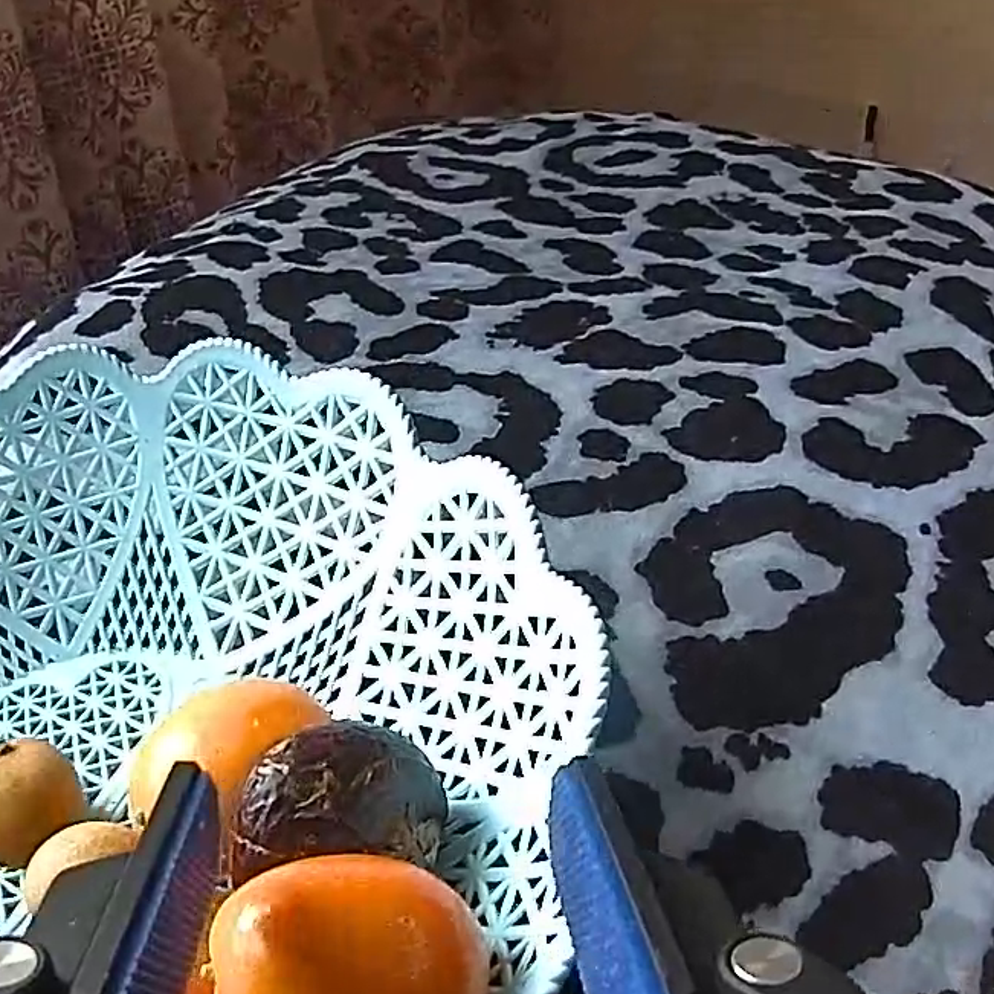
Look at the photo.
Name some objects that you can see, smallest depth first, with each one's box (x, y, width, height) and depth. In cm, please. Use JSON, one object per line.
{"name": "dark purple passion fruit", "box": [226, 721, 221, 160], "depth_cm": 15.2}
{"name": "orange tangerine", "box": [128, 679, 200, 152], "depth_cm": 17.2}

